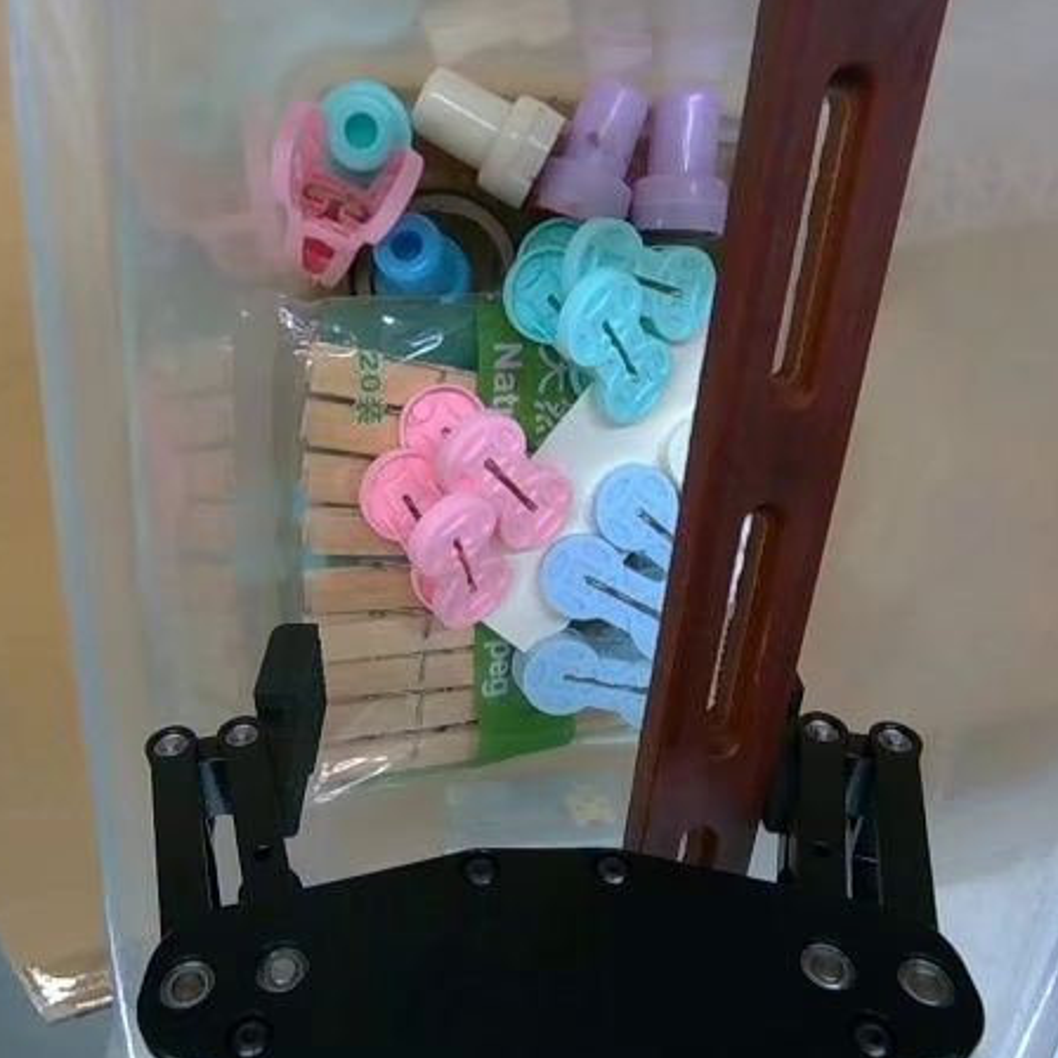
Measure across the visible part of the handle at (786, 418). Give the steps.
True size ≈ 2.0 cm
Opposite edges: (697, 399), (850, 433)
Size in the image = √((850 − 697)² + (433 − 399)²) = 157 px
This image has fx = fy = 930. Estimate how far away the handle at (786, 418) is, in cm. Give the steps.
Depth = focal length × true size / size in the image = 930 × 2.0 / 157 = 11.8 cm
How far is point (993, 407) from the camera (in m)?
0.31
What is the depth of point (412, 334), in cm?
25.6
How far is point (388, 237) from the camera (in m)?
0.24
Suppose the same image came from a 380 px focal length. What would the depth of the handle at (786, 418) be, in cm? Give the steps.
Depth = focal length × true size / size in the image = 380 × 2.0 / 157 = 4.8 cm
